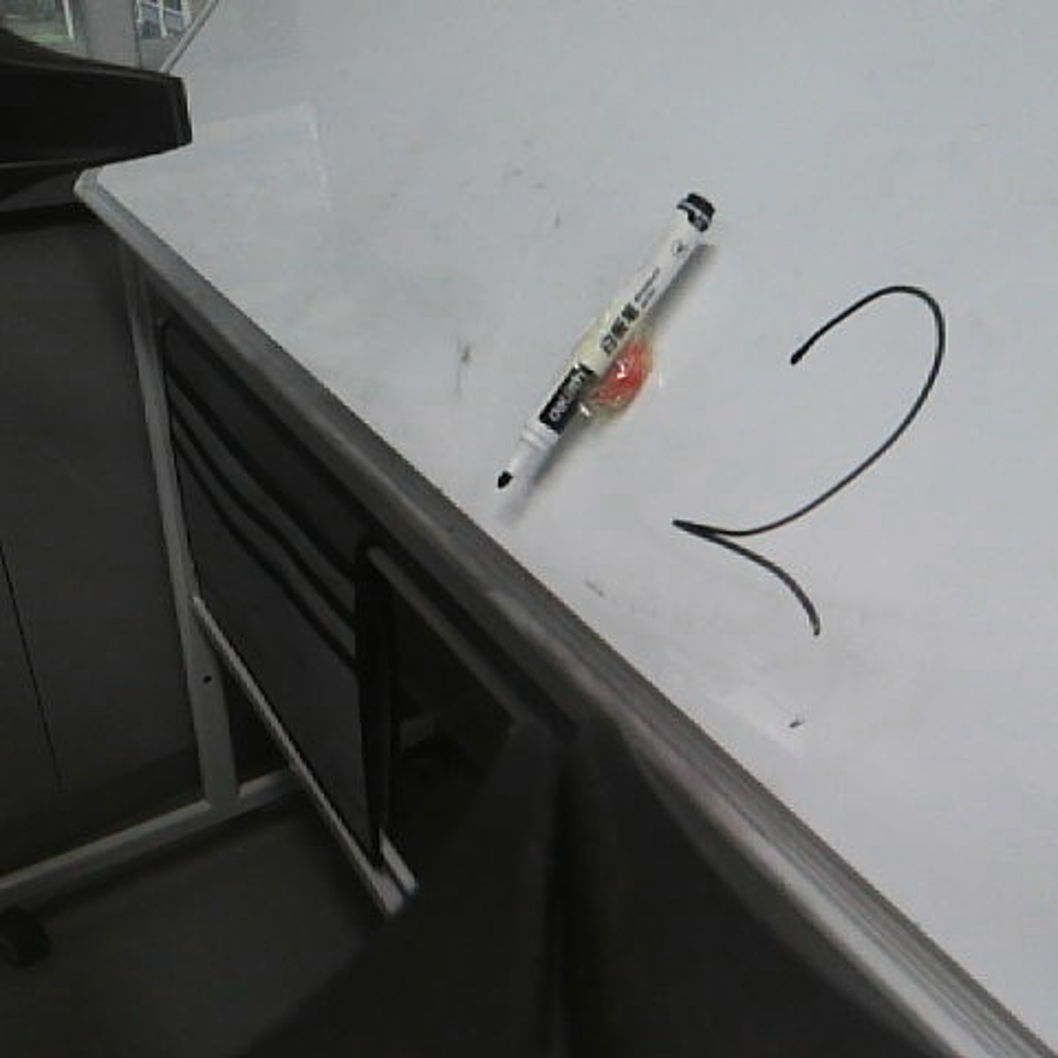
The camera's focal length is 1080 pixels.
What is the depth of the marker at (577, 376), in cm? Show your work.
Actual size ≈ 13.6 cm
Endpoints: (498, 487), (704, 201)
Size in pixels = sqrt((704 - 498)^2 + (487 - 201)^2) = 352 px
Depth = focal length * actual size / size in pixels = 1080 * 13.6 / 352 = 41.7 cm
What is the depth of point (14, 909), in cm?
127.1
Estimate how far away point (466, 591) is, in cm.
44.1
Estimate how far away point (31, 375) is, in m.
1.027
